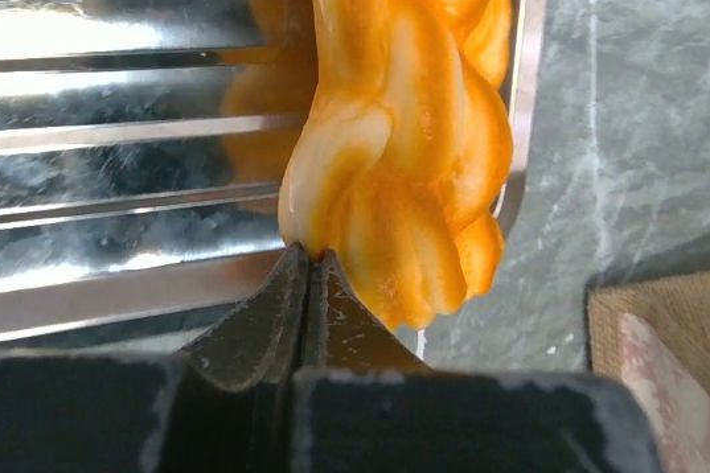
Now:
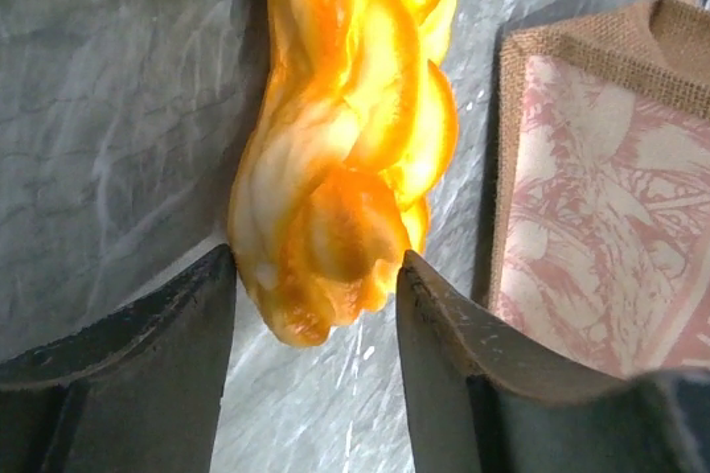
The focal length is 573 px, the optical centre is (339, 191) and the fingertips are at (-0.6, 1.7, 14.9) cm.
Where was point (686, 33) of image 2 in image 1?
out of view
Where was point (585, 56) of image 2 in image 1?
[667, 334]
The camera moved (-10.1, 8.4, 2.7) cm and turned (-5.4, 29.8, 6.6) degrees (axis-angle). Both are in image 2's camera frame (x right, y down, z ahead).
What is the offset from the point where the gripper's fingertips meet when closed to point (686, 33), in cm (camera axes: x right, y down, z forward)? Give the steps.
In image 1: out of view, so can't triangulate
Depth by eye ≈ 30.3 cm
Right of the camera ≈ 18.6 cm
Down from the camera ≈ -8.4 cm
From the fingertips = (right, down, depth) - fingertips = (18.6, -8.4, 30.3) - (-0.6, 1.7, 14.9) = (19.2, -10.1, 15.4) cm
Between the fingers? no
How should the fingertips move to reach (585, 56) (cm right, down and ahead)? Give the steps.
In image 1: (667, 334)
Lens distortion: small
Without the rotation = (667, 334) rotated by (5.4, -29.8, -6.6) degrees = (346, 245)
Shift in x = 346 - 585 = -239 px
Pixels from centre = 346 - 339 = 7 px
Depth = (focal length * move right - pixels from centre * move ahead) / shift = (573 * (-10.1) - 7 * 2.7) / (-239) = (-5787.3 - 18.9) / (-239) = -5806.2 / (-239) = 24.3 cm
Right of the camera = (x - centre x) * depth / focal length = (585 - 339) * 24.3 / 573 = 10.4 cm
Down from the camera = (y - centre y) * depth / focal length = (56 - 191) * 24.3 / 573 = -5.7 cm
From the fingertips = (right, down, depth) - fingertips = (10.4, -5.7, 24.3) - (-0.6, 1.7, 14.9) = (11.0, -7.4, 9.4) cm
Between the fingers? no
